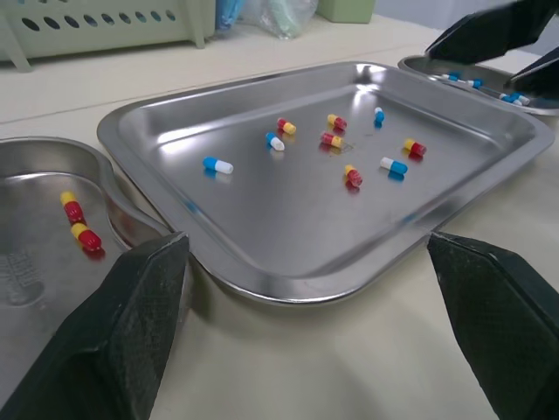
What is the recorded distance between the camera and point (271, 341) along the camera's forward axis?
134 millimetres

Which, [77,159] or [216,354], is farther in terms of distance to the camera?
[77,159]

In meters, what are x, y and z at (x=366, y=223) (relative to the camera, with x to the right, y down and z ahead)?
(0.048, 0.008, 0.197)

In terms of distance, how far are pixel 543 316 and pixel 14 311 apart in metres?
0.172

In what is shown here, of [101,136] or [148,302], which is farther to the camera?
[101,136]

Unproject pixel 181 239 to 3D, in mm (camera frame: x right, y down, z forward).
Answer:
(-28, 8, 96)

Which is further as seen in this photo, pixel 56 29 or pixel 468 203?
pixel 56 29

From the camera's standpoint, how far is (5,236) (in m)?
0.166

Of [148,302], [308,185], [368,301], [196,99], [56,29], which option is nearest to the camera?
[148,302]

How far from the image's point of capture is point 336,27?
24.77 inches

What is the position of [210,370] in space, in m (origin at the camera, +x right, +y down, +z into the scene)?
(-0.026, 0.058, 0.123)

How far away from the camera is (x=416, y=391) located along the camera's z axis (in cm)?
12.4

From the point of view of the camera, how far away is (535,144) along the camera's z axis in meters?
0.247

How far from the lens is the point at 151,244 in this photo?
0.085 metres

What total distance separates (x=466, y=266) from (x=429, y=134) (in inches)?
9.84

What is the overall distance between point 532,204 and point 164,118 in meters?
0.261

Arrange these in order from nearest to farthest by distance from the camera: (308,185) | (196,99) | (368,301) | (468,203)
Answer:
(368,301) → (468,203) → (308,185) → (196,99)

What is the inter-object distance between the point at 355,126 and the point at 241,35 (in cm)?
32.7

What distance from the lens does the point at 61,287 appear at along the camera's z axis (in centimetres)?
14.7

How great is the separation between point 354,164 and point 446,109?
14.5 centimetres

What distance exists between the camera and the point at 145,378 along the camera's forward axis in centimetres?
6.8

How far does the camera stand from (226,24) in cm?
48.5

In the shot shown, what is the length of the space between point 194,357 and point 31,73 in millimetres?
358
